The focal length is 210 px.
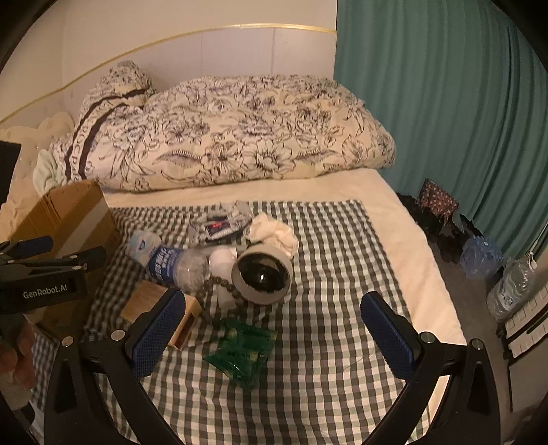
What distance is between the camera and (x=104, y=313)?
245 mm

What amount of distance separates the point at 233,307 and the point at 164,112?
1.901ft

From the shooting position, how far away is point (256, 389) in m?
0.198

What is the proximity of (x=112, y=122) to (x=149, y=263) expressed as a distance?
0.512m

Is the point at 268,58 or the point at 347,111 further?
the point at 268,58

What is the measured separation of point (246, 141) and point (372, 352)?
20.21 inches

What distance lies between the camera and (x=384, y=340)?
0.075m

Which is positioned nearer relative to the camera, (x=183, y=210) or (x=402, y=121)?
(x=183, y=210)

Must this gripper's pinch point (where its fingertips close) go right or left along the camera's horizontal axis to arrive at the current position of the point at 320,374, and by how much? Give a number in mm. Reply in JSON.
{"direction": "right", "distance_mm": 56}

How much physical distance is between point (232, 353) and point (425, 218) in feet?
5.455

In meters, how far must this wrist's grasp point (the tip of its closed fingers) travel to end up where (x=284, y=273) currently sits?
0.171

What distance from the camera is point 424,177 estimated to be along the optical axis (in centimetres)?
137.1

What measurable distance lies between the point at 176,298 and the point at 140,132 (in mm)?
578

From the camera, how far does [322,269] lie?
0.328 meters

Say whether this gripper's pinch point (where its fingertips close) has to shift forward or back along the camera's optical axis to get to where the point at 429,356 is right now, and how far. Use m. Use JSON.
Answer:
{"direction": "back", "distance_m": 0.080}

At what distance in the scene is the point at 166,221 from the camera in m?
0.434

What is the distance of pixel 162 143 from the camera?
0.463 meters

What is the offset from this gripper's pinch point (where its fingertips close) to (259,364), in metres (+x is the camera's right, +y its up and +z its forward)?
(-0.018, -0.127, 0.090)

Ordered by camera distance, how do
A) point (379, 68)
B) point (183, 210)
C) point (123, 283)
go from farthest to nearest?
1. point (379, 68)
2. point (183, 210)
3. point (123, 283)

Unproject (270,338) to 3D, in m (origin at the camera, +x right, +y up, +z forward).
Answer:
(-0.005, -0.141, 0.249)

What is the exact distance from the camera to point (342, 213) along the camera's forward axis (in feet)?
1.381

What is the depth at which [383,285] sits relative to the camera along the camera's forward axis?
28.9 centimetres

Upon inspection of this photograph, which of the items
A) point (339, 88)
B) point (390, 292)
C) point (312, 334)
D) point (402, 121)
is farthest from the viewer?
point (402, 121)

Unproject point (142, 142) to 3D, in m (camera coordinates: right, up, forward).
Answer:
(-0.355, 0.238, 0.460)

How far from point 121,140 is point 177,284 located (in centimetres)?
46.6

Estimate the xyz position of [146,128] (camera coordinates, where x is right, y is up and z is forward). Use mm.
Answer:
(-359, 285, 467)

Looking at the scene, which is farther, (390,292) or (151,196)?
(151,196)
